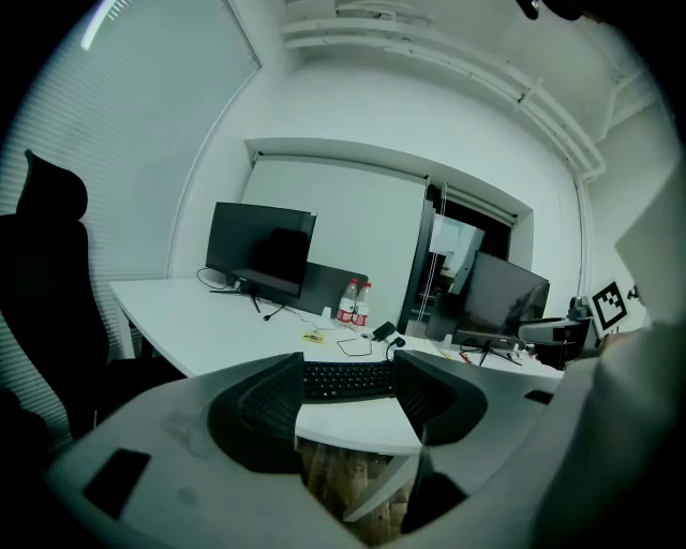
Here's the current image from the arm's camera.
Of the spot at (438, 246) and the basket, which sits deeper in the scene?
I can't see the basket here.

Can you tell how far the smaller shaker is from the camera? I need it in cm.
I can't tell, because I don't see any smaller shaker.

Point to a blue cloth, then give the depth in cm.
I don't see a blue cloth.

